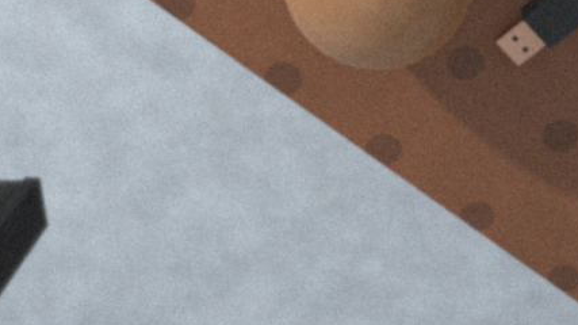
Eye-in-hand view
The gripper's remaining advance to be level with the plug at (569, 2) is 6 inches.
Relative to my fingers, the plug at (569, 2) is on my right.
